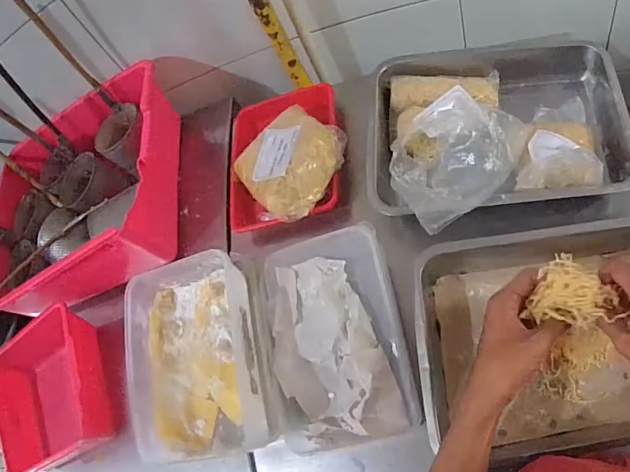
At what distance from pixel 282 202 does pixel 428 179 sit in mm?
203

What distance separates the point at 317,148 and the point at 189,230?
10.62 inches

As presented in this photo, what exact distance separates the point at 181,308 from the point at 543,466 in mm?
480

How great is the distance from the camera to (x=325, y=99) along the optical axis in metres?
0.732

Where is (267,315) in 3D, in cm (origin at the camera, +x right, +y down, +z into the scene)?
(-6.1, 9.6, 58.9)

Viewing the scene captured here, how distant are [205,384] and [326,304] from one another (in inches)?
7.66

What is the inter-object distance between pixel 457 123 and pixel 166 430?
529mm

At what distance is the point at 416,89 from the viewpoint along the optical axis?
663 millimetres

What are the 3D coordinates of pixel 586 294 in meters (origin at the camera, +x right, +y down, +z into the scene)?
(0.238, 0.052, 0.372)

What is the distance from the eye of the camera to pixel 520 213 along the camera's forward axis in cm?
57.3

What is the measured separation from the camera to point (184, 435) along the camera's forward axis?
0.564 metres

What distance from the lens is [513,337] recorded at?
395 millimetres

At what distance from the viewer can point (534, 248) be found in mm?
547

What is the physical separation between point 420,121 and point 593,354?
14.90 inches

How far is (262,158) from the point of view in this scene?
27.58 inches

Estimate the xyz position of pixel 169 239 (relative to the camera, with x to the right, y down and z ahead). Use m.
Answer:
(-0.244, 0.002, 0.766)

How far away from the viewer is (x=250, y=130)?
30.21 inches

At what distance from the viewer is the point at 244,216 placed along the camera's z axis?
730 mm
